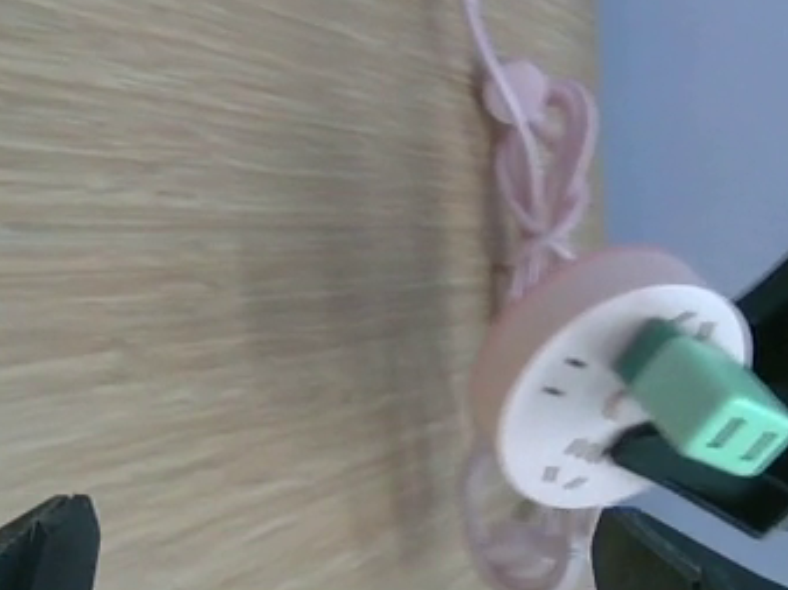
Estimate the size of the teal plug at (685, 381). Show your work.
Actual span ≈ 6.0 cm
Edges: (638, 334), (768, 464)
Span in pixels = √((768 - 638)² + (464 - 334)²) = 184 px
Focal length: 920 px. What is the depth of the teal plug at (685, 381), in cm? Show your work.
Distance = focal length × actual span / span in pixels = 920 × 6.0 / 184 = 30.0 cm
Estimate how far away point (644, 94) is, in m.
0.75
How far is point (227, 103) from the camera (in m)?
0.36
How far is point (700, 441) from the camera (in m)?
0.28
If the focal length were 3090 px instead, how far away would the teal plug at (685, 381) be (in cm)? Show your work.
Distance = focal length × actual span / span in pixels = 3090 × 6.0 / 184 = 100.8 cm
